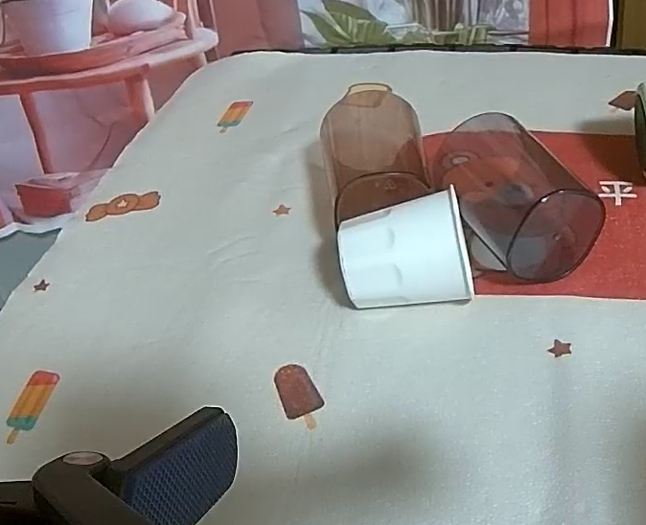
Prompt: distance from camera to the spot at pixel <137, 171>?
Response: 578 mm

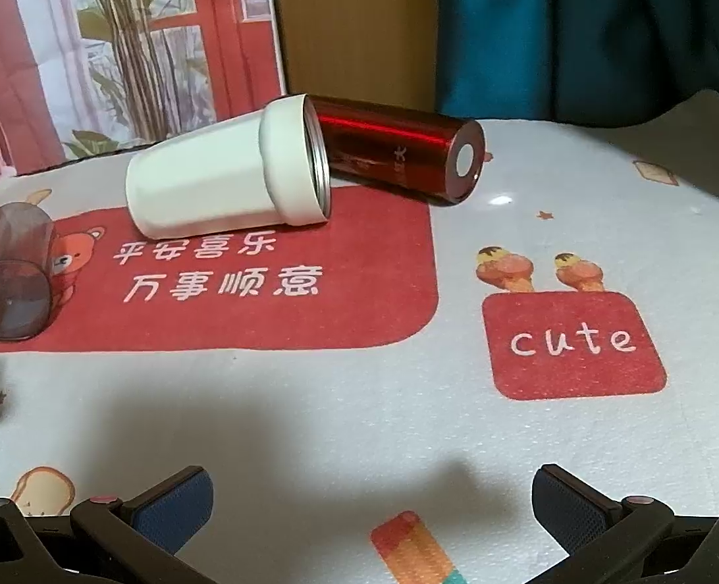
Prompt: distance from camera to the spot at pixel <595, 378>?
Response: 220 mm

